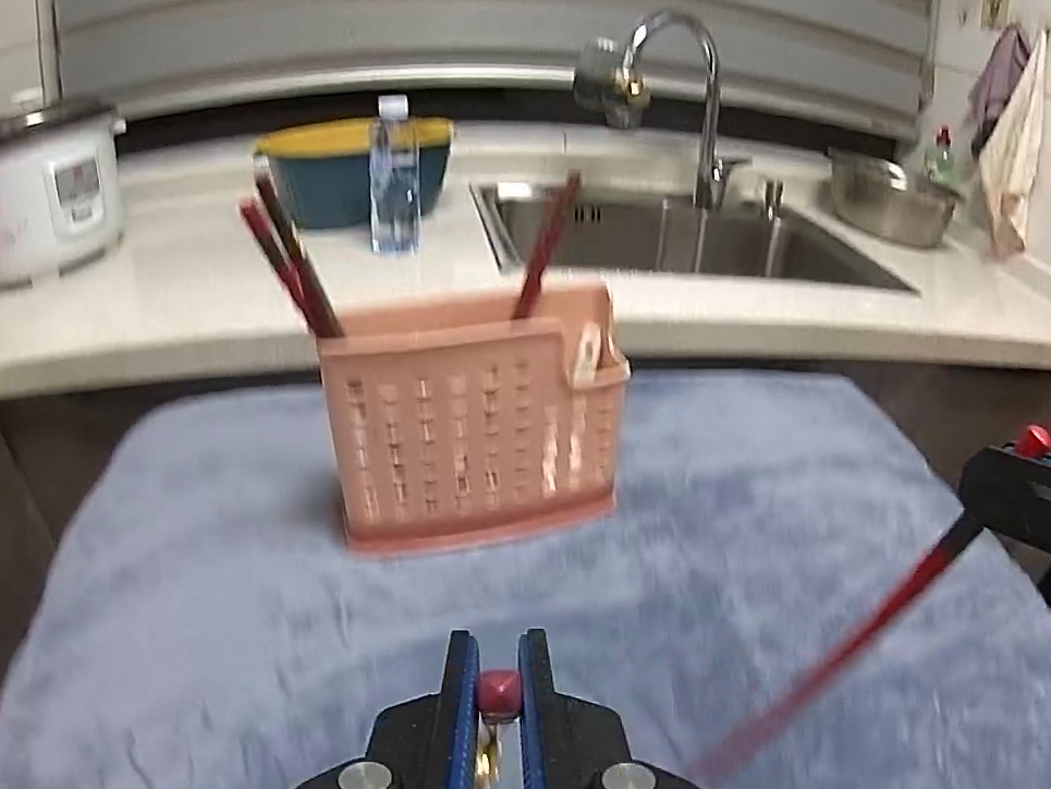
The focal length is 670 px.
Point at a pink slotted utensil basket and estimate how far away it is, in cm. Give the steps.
Pixel: (468, 433)
Edges: (332, 438), (623, 398)
Apparent size = √((623 - 332)² + (438 - 398)²) = 294 px
Physical size ≈ 18.0 cm
Depth = focal length · physical size / apparent size = 670 · 18.0 / 294 = 41.0 cm
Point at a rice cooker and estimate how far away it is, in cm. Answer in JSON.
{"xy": [33, 182], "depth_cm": 62.4}
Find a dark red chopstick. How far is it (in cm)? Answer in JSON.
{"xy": [547, 241], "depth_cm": 40.0}
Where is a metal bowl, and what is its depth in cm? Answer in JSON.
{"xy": [885, 202], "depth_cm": 92.3}
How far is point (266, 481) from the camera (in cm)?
48.4
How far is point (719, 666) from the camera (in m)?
0.348
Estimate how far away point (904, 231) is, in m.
0.937
